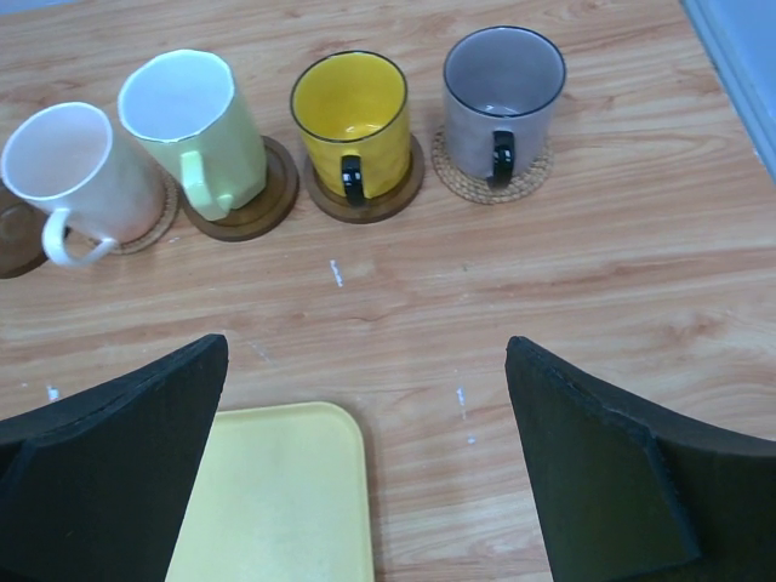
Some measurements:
Prompt: left or right for the translucent yellow cup
Answer in a sentence.
Response: To grasp the translucent yellow cup, the jaws have to slide left.

Prompt: What's the along-axis gap between the gripper tips and the tan woven coaster at pixel <473, 188>? Answer in a sentence.
Response: Only counting the approach direction, the tan woven coaster at pixel <473, 188> is forward of the fingertip plane by 9.9 inches.

Prompt: Along the viewing direction, how far away is the translucent yellow cup? Answer in a sentence.
Response: The camera depth at the translucent yellow cup is 15.5 inches.

Prompt: Identify whether the tan woven coaster at pixel <473, 188> is left or right of the gripper in the image. Answer in a sentence.
Response: The side of the gripper that the tan woven coaster at pixel <473, 188> is on is the right.

Prompt: How much further along its pointing direction must the tool tip go to reach the level of the dark brown coaster at pixel <383, 206>? Answer in a sentence.
Response: Measured along the approach axis, the fingertips are short of the dark brown coaster at pixel <383, 206> by 9.3 inches.

